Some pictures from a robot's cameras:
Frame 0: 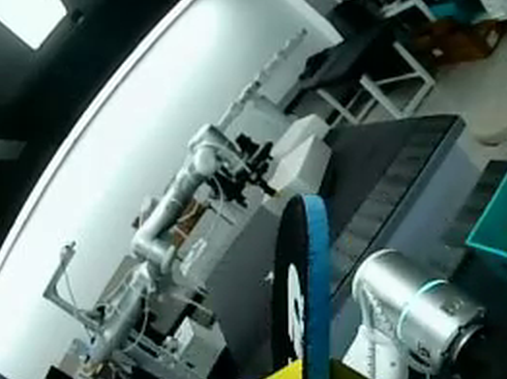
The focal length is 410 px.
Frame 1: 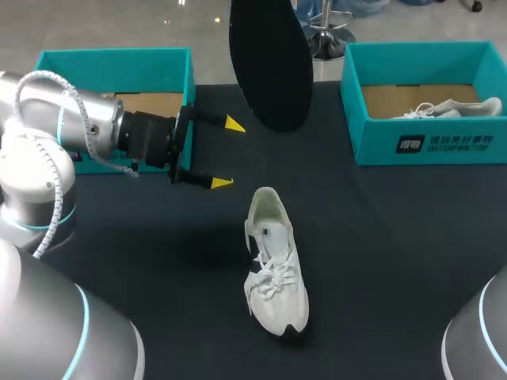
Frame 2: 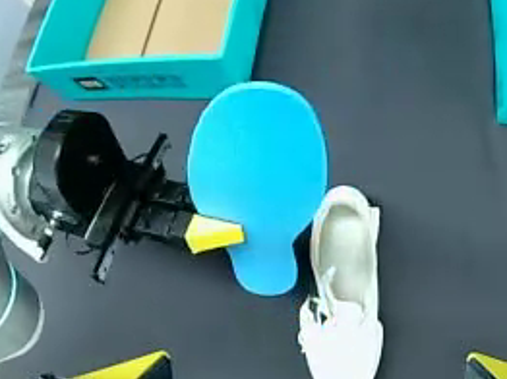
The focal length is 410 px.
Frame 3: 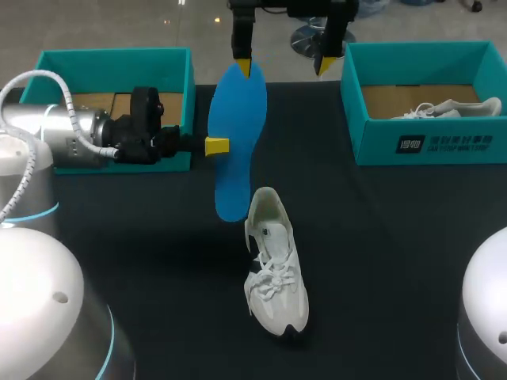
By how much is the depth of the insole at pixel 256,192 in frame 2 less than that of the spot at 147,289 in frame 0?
1.48m.
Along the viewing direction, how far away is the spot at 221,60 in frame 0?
~4.65m.
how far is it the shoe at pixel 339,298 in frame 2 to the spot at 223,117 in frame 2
~0.34m.
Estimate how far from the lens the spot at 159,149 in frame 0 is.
~4.63m.
